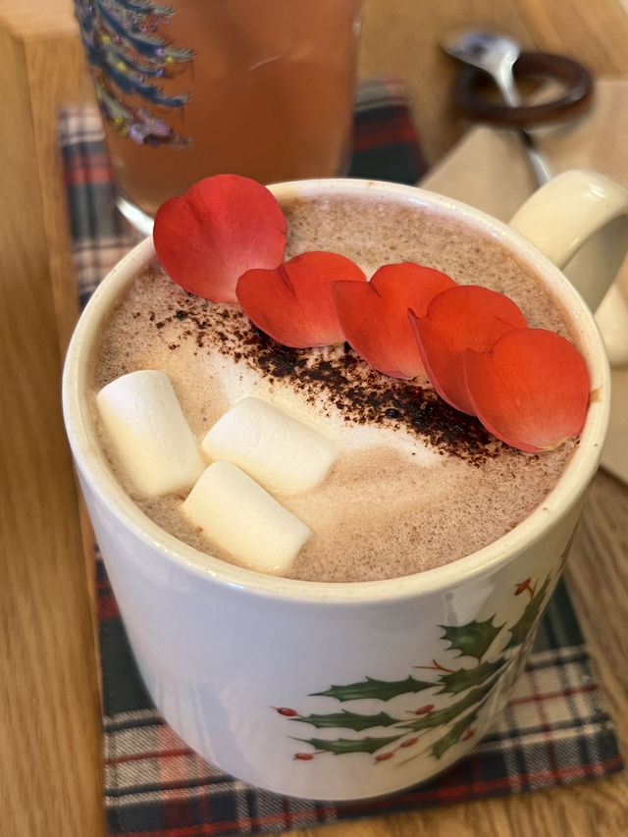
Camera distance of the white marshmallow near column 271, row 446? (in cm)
Approx. 23 centimetres.

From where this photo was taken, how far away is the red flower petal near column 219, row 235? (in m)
Approx. 0.26 metres.

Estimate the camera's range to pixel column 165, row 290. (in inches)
Approx. 10 inches.

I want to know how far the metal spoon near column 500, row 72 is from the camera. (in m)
Approx. 0.38 metres.

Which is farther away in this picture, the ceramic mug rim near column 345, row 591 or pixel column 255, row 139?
Pixel column 255, row 139.

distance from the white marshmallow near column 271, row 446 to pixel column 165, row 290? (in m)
Approx. 0.04 metres.

